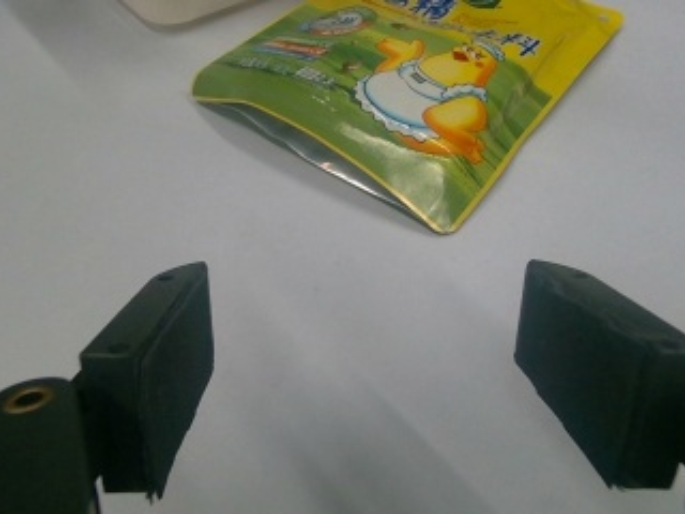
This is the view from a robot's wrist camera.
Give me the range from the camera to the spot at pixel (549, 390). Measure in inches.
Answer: ~3.6 in
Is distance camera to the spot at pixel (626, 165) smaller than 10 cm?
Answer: nope
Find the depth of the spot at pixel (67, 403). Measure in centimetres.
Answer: ~6.0 cm
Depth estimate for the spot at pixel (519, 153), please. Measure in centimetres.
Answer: ~20.5 cm
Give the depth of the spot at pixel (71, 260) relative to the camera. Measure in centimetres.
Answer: ~16.7 cm
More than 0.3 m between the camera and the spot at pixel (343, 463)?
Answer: nope
